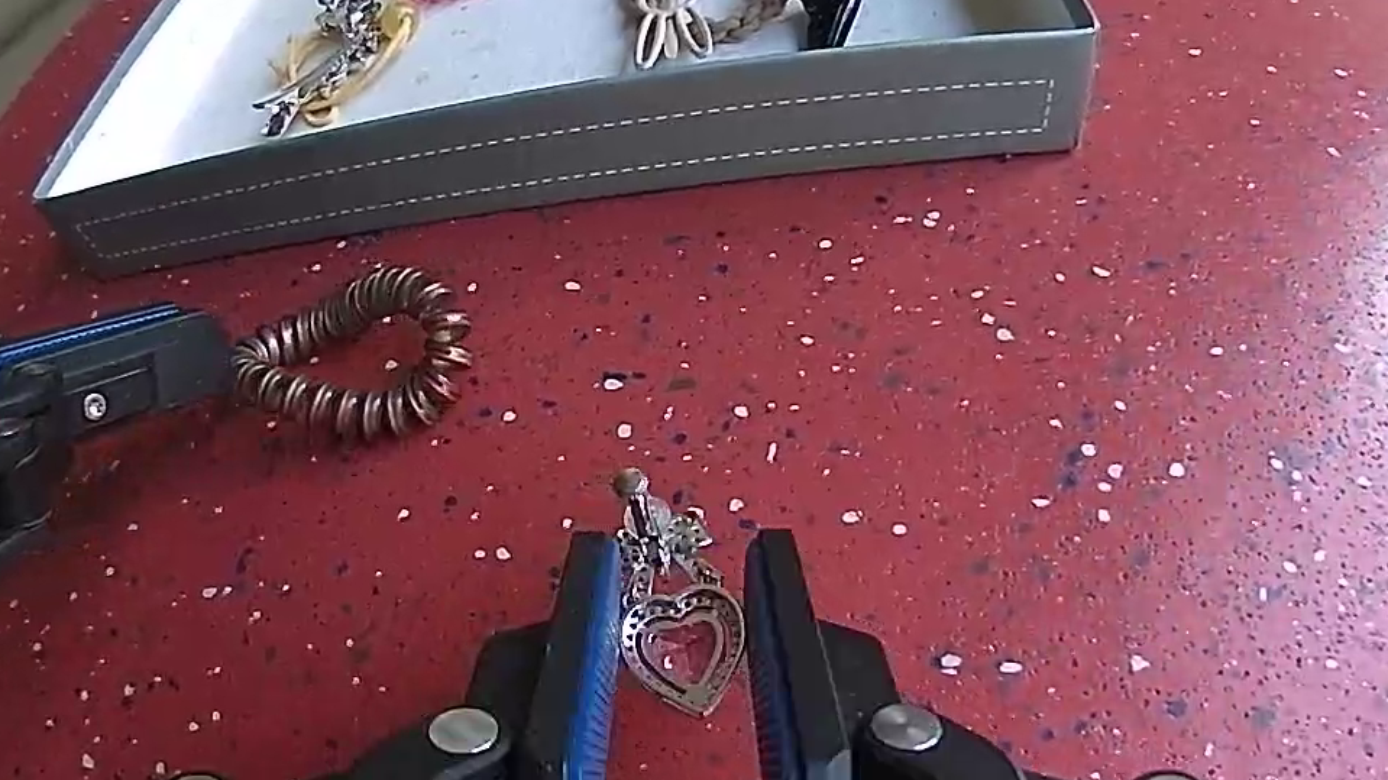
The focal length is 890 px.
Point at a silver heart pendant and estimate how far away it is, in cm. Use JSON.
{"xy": [654, 625], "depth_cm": 13.1}
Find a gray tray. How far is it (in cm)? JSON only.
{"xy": [518, 96], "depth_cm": 18.8}
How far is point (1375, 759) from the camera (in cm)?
10.6
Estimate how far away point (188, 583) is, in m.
0.169
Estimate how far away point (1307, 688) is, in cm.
11.8
